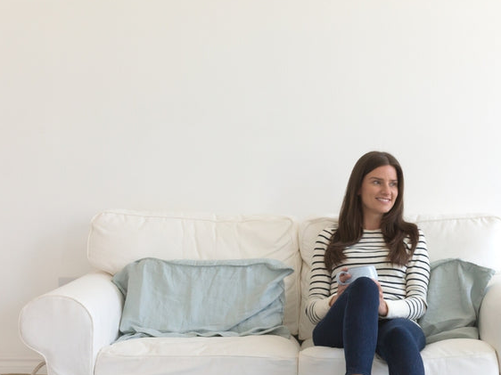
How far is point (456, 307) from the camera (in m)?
2.760
